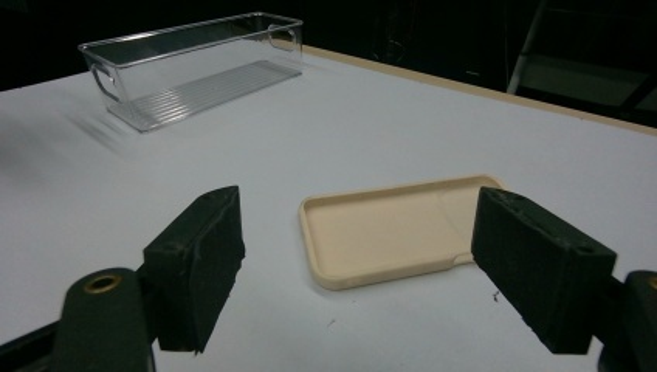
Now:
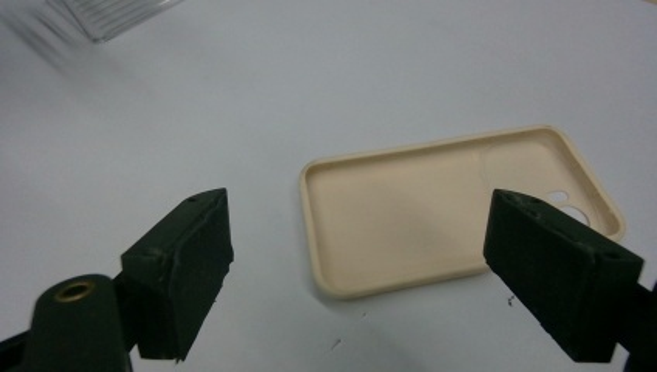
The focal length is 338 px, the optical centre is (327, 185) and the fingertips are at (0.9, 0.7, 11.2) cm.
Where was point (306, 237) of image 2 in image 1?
[305, 248]
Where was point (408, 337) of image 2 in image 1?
[392, 317]
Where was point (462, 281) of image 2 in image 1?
[435, 277]
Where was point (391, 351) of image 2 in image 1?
[379, 327]
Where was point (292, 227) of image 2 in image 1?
[293, 243]
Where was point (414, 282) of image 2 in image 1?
[394, 275]
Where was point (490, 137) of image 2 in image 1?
[443, 183]
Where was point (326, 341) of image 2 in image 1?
[322, 322]
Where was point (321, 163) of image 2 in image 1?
[315, 198]
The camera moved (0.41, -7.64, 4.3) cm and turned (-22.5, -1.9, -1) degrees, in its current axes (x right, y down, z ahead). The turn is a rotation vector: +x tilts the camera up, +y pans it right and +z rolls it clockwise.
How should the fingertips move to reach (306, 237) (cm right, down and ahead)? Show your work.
Match in image 1: (305, 248)
Lens distortion: small
Corrected for the turn = (305, 248) rotated by (22.5, 1.9, 1) degrees = (316, 113)
Parallax in y = 113 - 237 = -124 px
Pixels from centre = 113 - 185 = -72 px
Depth = (focal length · move down - pixels from centre · move ahead) / parallax = (338 · (-7.64) - (-72) · 4.3) / (-124) = (-2582.32 - (-309.6)) / (-124) = -2272.72 / (-124) = 18.3 cm
Right of the camera = (x - centre x) · depth / focal length = (306 - 327) · 18.3 / 338 = -1.1 cm
Down from the camera = (y - centre y) · depth / focal length = (237 - 185) · 18.3 / 338 = 2.8 cm
From the fingertips = (right, down, depth) - fingertips = (-1.1, 2.8, 18.3) - (0.9, 0.7, 11.2) = (-2.0, 2.1, 7.1) cm
Would the fingertips close on that exact spot? no
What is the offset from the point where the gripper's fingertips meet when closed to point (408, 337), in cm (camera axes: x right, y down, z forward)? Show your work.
Match in image 1: (392, 317)
Lens distortion: small
Corrected for the turn = (392, 317) rotated by (22.5, 1.9, 1) degrees = (398, 180)
Parallax in y = 180 - 337 = -157 px
Pixels from centre = 180 - 185 = -5 px
Depth = (focal length · move down - pixels from centre · move ahead) / parallax = (338 · (-7.64) - (-5) · 4.3) / (-157) = (-2582.32 - (-21.5)) / (-157) = -2560.82 / (-157) = 16.3 cm
Right of the camera = (x - centre x) · depth / focal length = (408 - 327) · 16.3 / 338 = 3.9 cm
Down from the camera = (y - centre y) · depth / focal length = (337 - 185) · 16.3 / 338 = 7.3 cm
From the fingertips = (right, down, depth) - fingertips = (3.9, 7.3, 16.3) - (0.9, 0.7, 11.2) = (3.0, 6.6, 5.1) cm
Would the fingertips close on that exact spot? no
